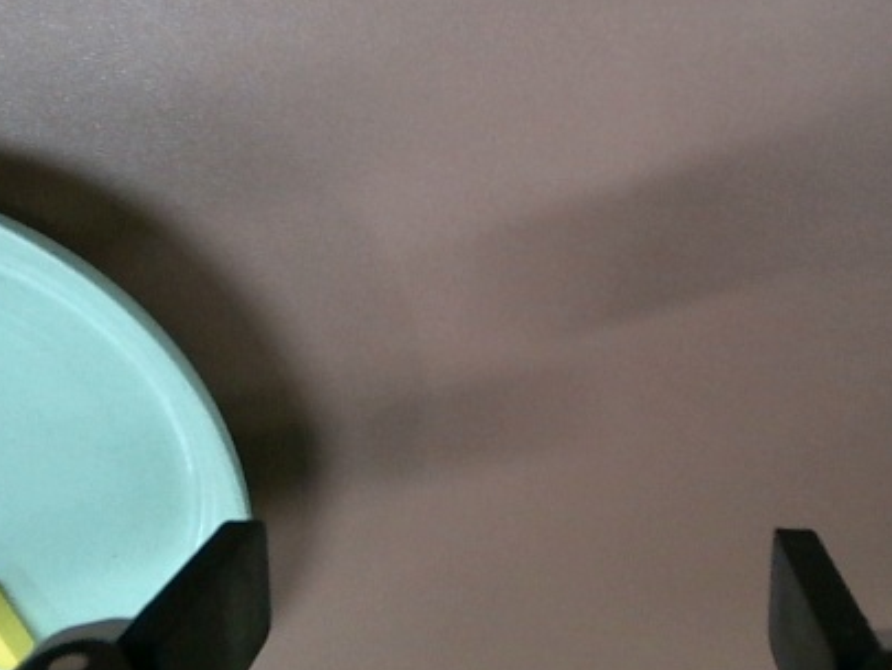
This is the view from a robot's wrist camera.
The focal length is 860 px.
How much more must the gripper move forward for its fingers to be level with the mint green plate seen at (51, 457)?
=> 8.6 cm
Which side of the fingers is the mint green plate on, and how far over?
=> left 14.5 cm
